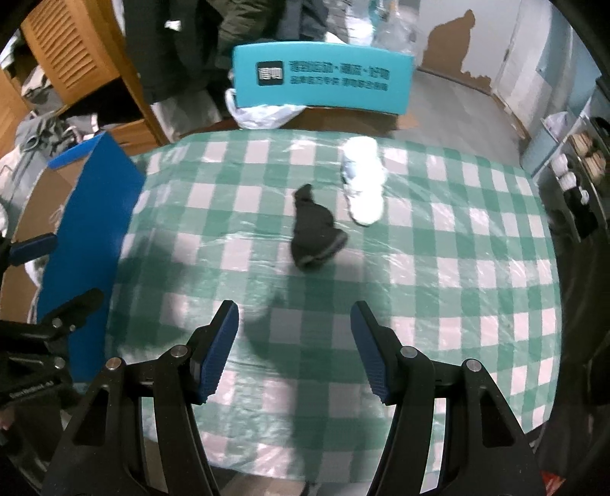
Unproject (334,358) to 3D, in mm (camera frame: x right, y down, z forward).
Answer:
(37, 105, 201)

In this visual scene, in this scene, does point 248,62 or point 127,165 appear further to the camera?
point 248,62

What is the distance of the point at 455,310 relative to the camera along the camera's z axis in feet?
0.68

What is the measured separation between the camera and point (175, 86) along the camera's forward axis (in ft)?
1.37

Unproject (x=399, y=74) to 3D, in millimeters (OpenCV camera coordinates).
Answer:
(196, -324, 322)

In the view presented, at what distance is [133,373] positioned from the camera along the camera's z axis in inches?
2.44

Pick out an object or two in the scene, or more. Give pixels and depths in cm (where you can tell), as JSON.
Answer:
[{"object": "white rolled sock", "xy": [362, 183], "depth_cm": 22.7}, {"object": "wooden cabinet", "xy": [64, 57]}, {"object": "white plastic bag", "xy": [263, 113], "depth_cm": 40.6}, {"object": "blue-edged cardboard box", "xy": [87, 213]}, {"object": "black sock", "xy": [315, 228], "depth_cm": 22.0}, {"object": "green checked tablecloth", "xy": [457, 267], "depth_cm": 22.4}]

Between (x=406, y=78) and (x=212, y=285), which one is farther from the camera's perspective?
(x=406, y=78)

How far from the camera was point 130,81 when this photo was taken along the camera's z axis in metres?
0.47

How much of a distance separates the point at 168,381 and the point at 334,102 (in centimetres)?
47.2

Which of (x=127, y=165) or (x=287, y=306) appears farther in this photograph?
(x=127, y=165)

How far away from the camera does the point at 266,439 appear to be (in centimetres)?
16.0

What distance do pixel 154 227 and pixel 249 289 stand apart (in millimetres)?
140

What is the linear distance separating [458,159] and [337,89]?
0.830ft

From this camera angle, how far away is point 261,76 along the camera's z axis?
356mm

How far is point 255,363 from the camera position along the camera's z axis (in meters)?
0.20

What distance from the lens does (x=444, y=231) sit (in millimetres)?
240

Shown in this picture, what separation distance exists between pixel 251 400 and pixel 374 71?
523 mm
